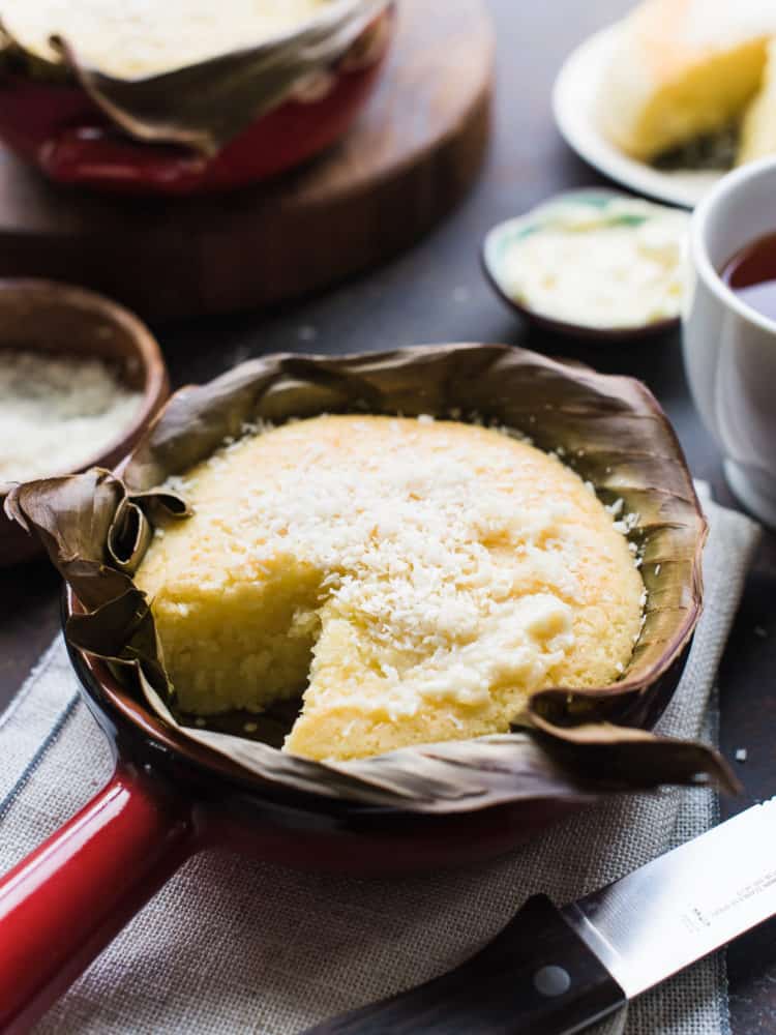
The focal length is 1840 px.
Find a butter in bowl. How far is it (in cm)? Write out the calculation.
Pixel: (592, 264)
Opposite edges: (482, 258), (685, 270)
Span in pixels = √((685 - 482)² + (270 - 258)²) = 203 px
Actual span ≈ 7.9 cm
Depth = focal length · actual span / span in pixels = 1840 · 7.9 / 203 = 71.6 cm
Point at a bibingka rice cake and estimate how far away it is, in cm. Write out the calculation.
Pixel: (389, 582)
Opposite edges: (141, 582), (642, 582)
Span in pixels = 642 - 141 = 501 px
Actual span ≈ 15.0 cm
Depth = focal length · actual span / span in pixels = 1840 · 15.0 / 501 = 55.1 cm
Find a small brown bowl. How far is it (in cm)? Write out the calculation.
Pixel: (548, 318)
Opposite edges: (499, 223), (637, 338)
Span in pixels = √((637 - 499)² + (338 - 223)²) = 180 px
Actual span ≈ 7.0 cm
Depth = focal length · actual span / span in pixels = 1840 · 7.0 / 180 = 71.6 cm
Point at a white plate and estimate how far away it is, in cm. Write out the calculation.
Pixel: (596, 145)
Opposite edges: (561, 68), (685, 207)
Span in pixels = √((685 - 561)² + (207 - 68)²) = 186 px
Actual span ≈ 8.0 cm
Depth = focal length · actual span / span in pixels = 1840 · 8.0 / 186 = 79.1 cm
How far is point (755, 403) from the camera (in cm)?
59.8
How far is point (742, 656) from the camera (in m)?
0.60
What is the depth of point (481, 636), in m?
0.53
